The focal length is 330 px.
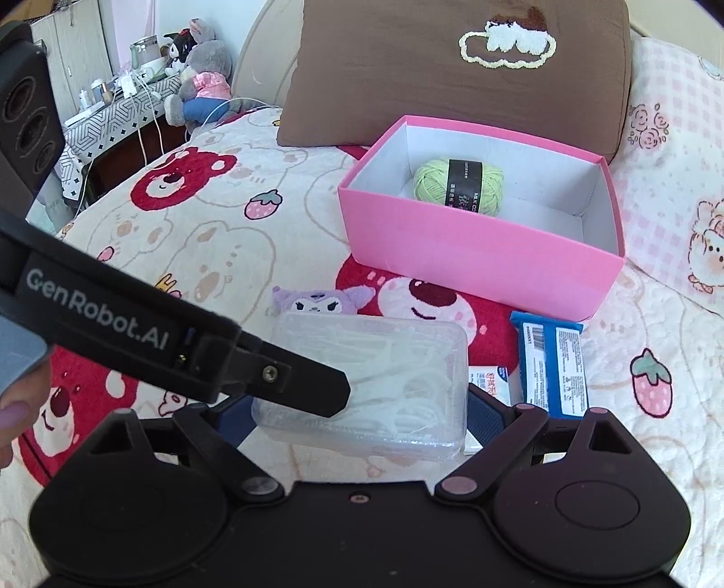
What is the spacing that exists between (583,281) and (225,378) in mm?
303

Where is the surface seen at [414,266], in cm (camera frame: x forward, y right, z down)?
(35.6, 6.0, -5.0)

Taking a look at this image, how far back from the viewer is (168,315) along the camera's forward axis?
0.062 metres

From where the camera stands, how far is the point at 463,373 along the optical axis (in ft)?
0.408

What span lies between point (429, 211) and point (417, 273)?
91 millimetres

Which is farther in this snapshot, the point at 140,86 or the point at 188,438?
the point at 140,86

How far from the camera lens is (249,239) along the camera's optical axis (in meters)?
0.447

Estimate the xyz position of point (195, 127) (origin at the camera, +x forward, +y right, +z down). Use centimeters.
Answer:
(95.3, -57.1, -65.1)

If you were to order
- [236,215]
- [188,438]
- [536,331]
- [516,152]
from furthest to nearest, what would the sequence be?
[236,215]
[516,152]
[536,331]
[188,438]

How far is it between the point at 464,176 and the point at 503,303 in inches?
6.37

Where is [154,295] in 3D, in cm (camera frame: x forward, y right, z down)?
(5.9, -4.1, -0.4)

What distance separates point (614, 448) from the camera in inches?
2.49

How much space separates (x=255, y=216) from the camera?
483 mm

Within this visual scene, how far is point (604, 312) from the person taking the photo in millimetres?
311

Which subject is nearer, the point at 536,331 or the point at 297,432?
the point at 297,432

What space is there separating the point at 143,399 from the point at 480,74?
608mm

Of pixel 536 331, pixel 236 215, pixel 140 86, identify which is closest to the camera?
pixel 536 331

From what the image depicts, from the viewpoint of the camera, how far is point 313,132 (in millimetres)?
576

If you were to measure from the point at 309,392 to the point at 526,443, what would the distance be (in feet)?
0.219

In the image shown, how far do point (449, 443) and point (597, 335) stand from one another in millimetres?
292

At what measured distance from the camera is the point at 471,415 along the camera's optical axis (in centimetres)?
11.5

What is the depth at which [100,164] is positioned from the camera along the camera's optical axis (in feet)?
2.769

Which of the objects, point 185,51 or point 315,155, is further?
point 185,51
